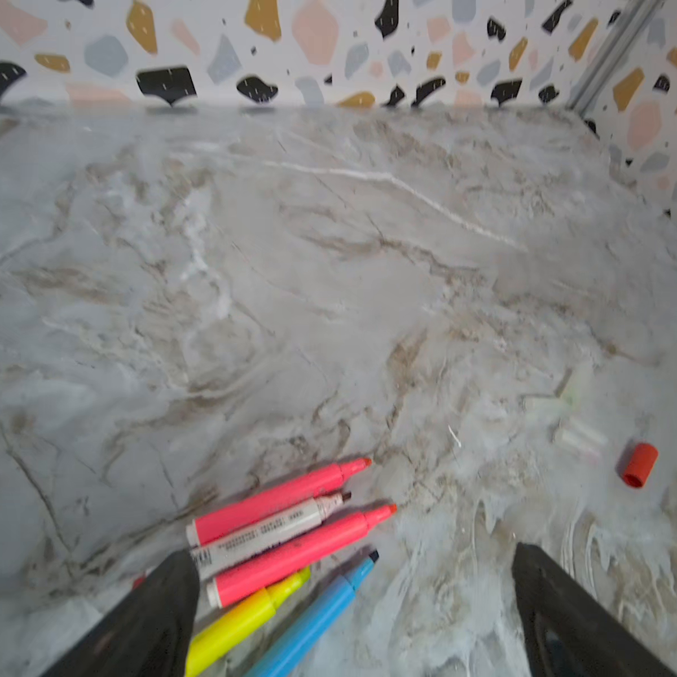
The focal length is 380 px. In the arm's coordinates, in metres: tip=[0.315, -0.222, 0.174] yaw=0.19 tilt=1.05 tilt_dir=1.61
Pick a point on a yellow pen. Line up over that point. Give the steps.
Yellow pen: pixel (244, 621)
Going straight down, the gripper lands at: (288, 599)
Offset right in the image: about -0.023 m
Offset up in the image: about -0.010 m
Image right, in the arm's axes = (cos(yaw), sin(yaw)) = (cos(0.19), sin(0.19)) = (0.982, 0.189)
Image up, in the arm's axes = (-sin(yaw), cos(yaw)) = (-0.189, 0.982)
Move = offset right * image right + offset up * image up = -0.023 * (0.982, 0.189) + (-0.010) * (-0.189, 0.982) = (-0.021, -0.014) m
Target = tip + move = (0.315, -0.222) + (-0.021, -0.014) = (0.294, -0.236) m
Distance to move = sqrt((-0.021)^2 + (-0.014)^2) = 0.025 m
Already lined up (within 0.02 m)? 0.025 >= 0.02, so no
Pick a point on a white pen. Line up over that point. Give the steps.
White pen: pixel (273, 531)
Going straight down, the gripper lands at: (288, 599)
Offset right in the image: about -0.012 m
Offset up in the image: about 0.033 m
Image right, in the arm's axes = (cos(yaw), sin(yaw)) = (cos(0.19), sin(0.19)) = (0.982, 0.189)
Image up, in the arm's axes = (-sin(yaw), cos(yaw)) = (-0.189, 0.982)
Move = offset right * image right + offset up * image up = -0.012 * (0.982, 0.189) + 0.033 * (-0.189, 0.982) = (-0.018, 0.030) m
Target = tip + move = (0.315, -0.222) + (-0.018, 0.030) = (0.297, -0.192) m
Distance to move = sqrt((-0.018)^2 + 0.030^2) = 0.035 m
Already lined up (within 0.02 m)? 0.035 >= 0.02, so no
